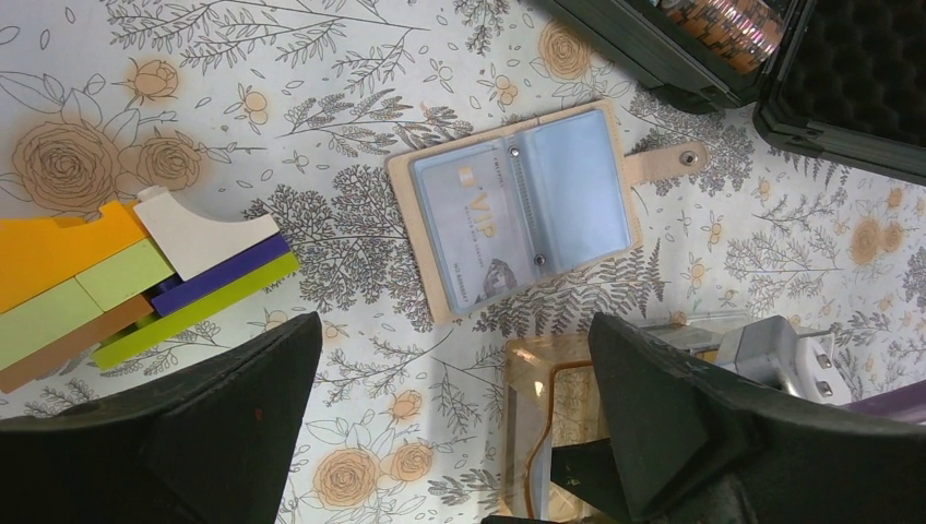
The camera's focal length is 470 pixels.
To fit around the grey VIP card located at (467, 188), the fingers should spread 5.8 centimeters.
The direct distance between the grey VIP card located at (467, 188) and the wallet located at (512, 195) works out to 3.0 centimeters.
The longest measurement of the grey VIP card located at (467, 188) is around 8.9 centimeters.
